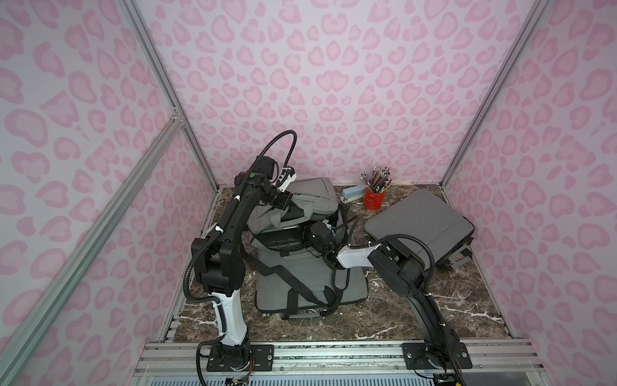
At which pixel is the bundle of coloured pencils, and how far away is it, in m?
(380, 180), 1.045 m
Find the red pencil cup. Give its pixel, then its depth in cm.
(371, 200), 107.4 cm
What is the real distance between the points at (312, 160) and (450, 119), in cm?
61.5
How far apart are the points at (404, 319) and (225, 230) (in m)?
0.671
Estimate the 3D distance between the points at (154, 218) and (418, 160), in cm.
113.7
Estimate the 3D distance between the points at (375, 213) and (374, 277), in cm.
31.5
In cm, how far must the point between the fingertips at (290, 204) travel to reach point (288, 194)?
11.0
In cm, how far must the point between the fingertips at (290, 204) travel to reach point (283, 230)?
13.4
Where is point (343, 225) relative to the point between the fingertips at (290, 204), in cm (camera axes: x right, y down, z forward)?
20.5, 8.2, 3.5
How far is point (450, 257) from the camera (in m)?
0.961
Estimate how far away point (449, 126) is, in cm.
102.8
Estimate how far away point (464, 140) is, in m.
1.057
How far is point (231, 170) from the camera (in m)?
1.205
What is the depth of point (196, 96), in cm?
92.3
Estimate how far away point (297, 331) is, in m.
0.805
